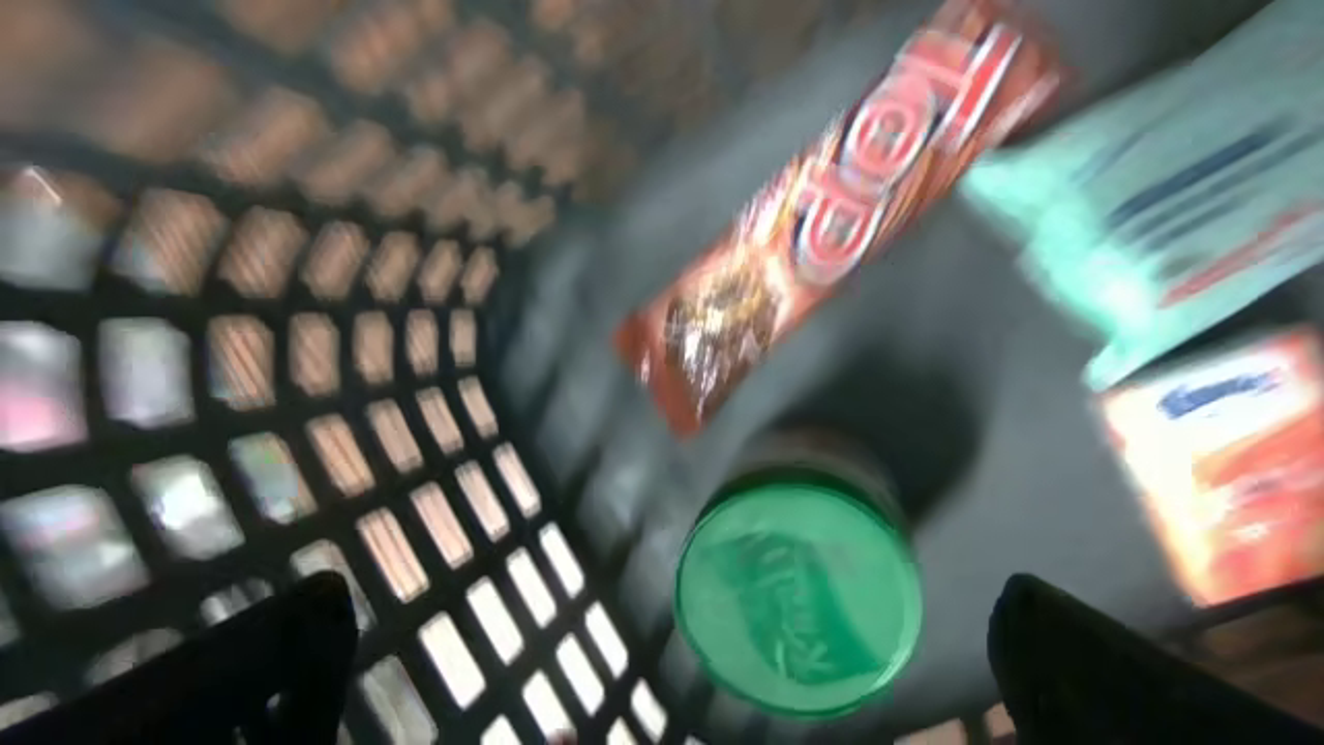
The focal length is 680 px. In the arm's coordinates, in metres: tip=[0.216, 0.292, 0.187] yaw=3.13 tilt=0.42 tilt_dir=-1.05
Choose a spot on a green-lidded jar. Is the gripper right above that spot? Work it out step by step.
Green-lidded jar: at (799, 584)
Spot straight below the gripper: (759, 421)
Gap right in the image ≈ 0.018 m
Gap up in the image ≈ -0.029 m
Image right, in the arm's axes = (cos(yaw), sin(yaw)) = (cos(3.13), sin(3.13)) = (-1.000, 0.012)
Image up, in the arm's axes = (-sin(yaw), cos(yaw)) = (-0.012, -1.000)
Move = gap right × image right + gap up × image up = 0.018 × (-1.000, 0.012) + (-0.029) × (-0.012, -1.000) = (-0.018, 0.029) m
Goal = tip + move = (0.216, 0.292) + (-0.018, 0.029) = (0.198, 0.321) m
Length of the move = √((-0.018)² + 0.029²) = 0.034 m
Lined up (within 0.02 m)? 0.034 ≥ 0.02, so no
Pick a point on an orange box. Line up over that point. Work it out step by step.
Orange box: at (1221, 448)
Spot straight below the gripper: (759, 421)
Gap right in the image ≈ 0.140 m
Gap up in the image ≈ 0.004 m
Image right, in the arm's axes = (cos(yaw), sin(yaw)) = (cos(3.13), sin(3.13)) = (-1.000, 0.012)
Image up, in the arm's axes = (-sin(yaw), cos(yaw)) = (-0.012, -1.000)
Move = gap right × image right + gap up × image up = 0.140 × (-1.000, 0.012) + 0.004 × (-0.012, -1.000) = (-0.140, -0.002) m
Goal = tip + move = (0.216, 0.292) + (-0.140, -0.002) = (0.076, 0.290) m
Length of the move = √((-0.140)² + (-0.002)²) = 0.140 m
Lined up to begin with (within 0.02 m)? 0.140 ≥ 0.02, so no
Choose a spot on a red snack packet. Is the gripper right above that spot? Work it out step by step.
Red snack packet: at (840, 207)
Spot straight below the gripper: (759, 421)
Gap right in the image ≈ 0.026 m
Gap up in the image ≈ 0.076 m
Image right, in the arm's axes = (cos(yaw), sin(yaw)) = (cos(3.13), sin(3.13)) = (-1.000, 0.012)
Image up, in the arm's axes = (-sin(yaw), cos(yaw)) = (-0.012, -1.000)
Move = gap right × image right + gap up × image up = 0.026 × (-1.000, 0.012) + 0.076 × (-0.012, -1.000) = (-0.027, -0.076) m
Goal = tip + move = (0.216, 0.292) + (-0.027, -0.076) = (0.189, 0.216) m
Length of the move = √((-0.027)² + (-0.076)²) = 0.081 m
Lined up (within 0.02 m)? 0.081 ≥ 0.02, so no
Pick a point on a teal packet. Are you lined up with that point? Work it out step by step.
Teal packet: at (1159, 187)
Spot straight below the gripper: (759, 421)
Gap right in the image ≈ 0.119 m
Gap up in the image ≈ 0.080 m
Image right, in the arm's axes = (cos(yaw), sin(yaw)) = (cos(3.13), sin(3.13)) = (-1.000, 0.012)
Image up, in the arm's axes = (-sin(yaw), cos(yaw)) = (-0.012, -1.000)
Move = gap right × image right + gap up × image up = 0.119 × (-1.000, 0.012) + 0.080 × (-0.012, -1.000) = (-0.120, -0.079) m
Goal = tip + move = (0.216, 0.292) + (-0.120, -0.079) = (0.096, 0.213) m
Length of the move = √((-0.120)² + (-0.079)²) = 0.144 m
Lined up (within 0.02 m)? 0.144 ≥ 0.02, so no
